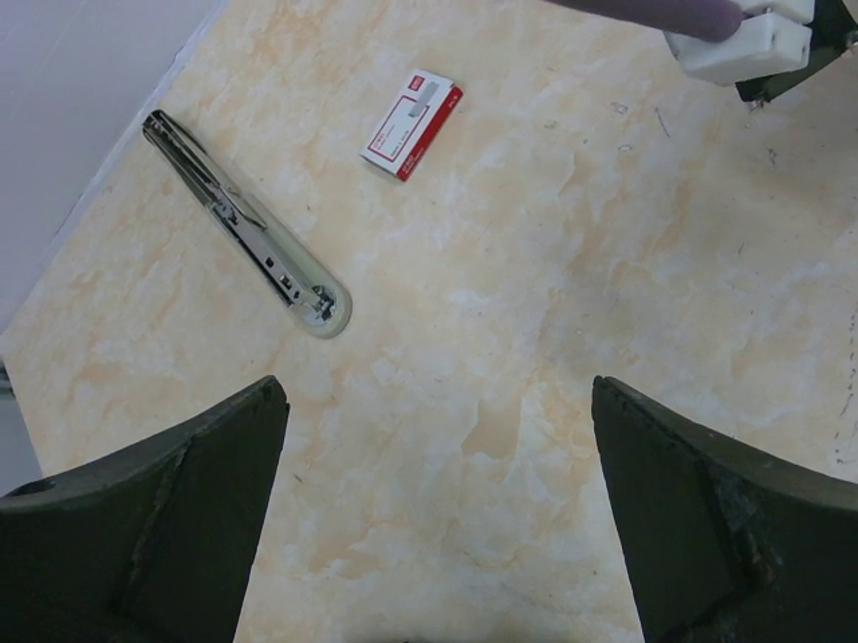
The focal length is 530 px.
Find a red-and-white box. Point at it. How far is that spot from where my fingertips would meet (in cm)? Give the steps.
Where the fingertips would meet: pixel (439, 390), depth ≈ 14.9 cm
Red-and-white box: pixel (426, 99), depth ≈ 33.2 cm
Forward = object depth - fingertip depth = 33.2 - 14.9 = 18.3 cm
Right of the fingertips ≈ -0.7 cm
Down from the fingertips ≈ -16.1 cm
Distance = √(forward² + right² + down²) = √(18.3² + (-0.7)² + (-16.1)²) = 24.4 cm
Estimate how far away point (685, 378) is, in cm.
24.2
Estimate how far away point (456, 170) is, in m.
0.325
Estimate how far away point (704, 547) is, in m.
0.084
